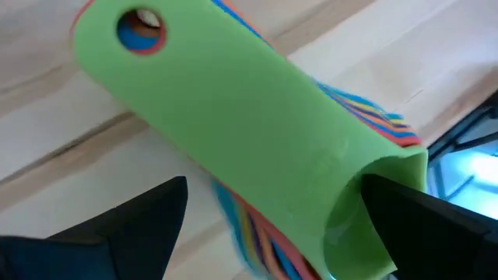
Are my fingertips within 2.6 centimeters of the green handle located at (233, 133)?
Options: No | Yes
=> No
